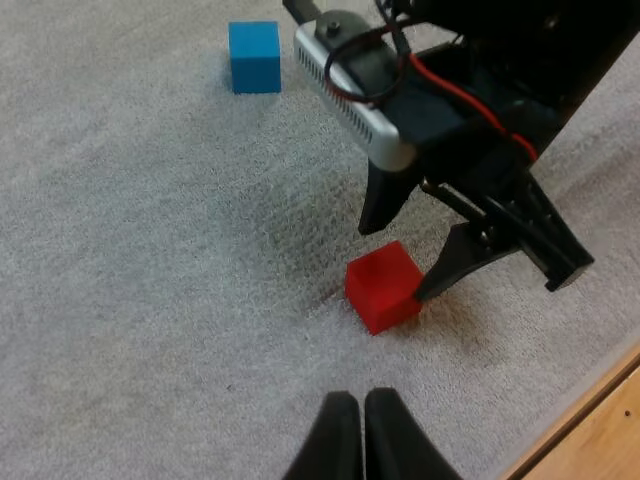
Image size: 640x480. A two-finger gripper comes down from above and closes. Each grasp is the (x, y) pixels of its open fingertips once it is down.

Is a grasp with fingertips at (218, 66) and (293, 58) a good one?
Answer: Yes

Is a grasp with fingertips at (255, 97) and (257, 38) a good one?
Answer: Yes

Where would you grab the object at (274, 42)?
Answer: [[219, 69], [292, 65]]

